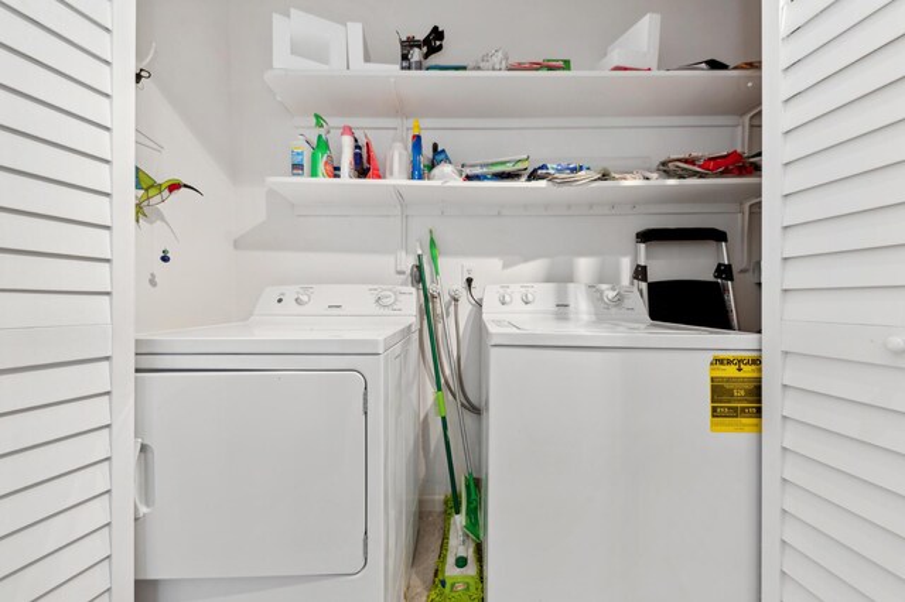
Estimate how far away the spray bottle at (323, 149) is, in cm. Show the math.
Edge pixels: (319, 114), (318, 177)
Real size ~ 26.9 cm
Size in the image = sqrt((319 - 318)**2 + (177 - 114)**2) = 63 px
Focal length ~ 420 px
Depth = focal length * real size / size in the image = 420 * 26.9 / 63 = 179.3 cm
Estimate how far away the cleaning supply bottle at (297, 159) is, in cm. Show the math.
Edge pixels: (298, 136), (298, 176)
Real size ~ 16.7 cm
Size in the image = 176 - 136 = 40 px
Depth = focal length * real size / size in the image = 420 * 16.7 / 40 = 175.3 cm
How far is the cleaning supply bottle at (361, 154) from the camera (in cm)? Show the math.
Edge pixels: (355, 135), (362, 178)
Real size ~ 19.6 cm
Size in the image = sqrt((362 - 355)**2 + (178 - 135)**2) = 44 px
Depth = focal length * real size / size in the image = 420 * 19.6 / 44 = 187.1 cm
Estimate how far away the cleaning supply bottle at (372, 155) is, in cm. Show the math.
Edge pixels: (369, 137), (370, 179)
Real size ~ 18.7 cm
Size in the image = sqrt((370 - 369)**2 + (179 - 137)**2) = 42 px
Depth = focal length * real size / size in the image = 420 * 18.7 / 42 = 187.0 cm
